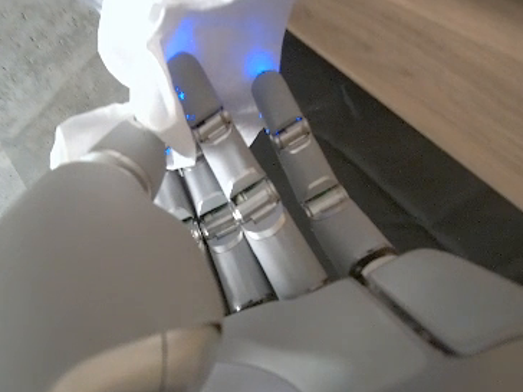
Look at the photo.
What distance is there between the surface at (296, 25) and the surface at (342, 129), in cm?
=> 24.8
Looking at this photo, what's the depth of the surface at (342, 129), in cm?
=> 58.1
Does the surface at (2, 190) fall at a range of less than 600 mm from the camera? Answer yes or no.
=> No
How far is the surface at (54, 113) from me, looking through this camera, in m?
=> 0.804
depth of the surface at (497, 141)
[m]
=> 0.371
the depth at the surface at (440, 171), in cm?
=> 46.5
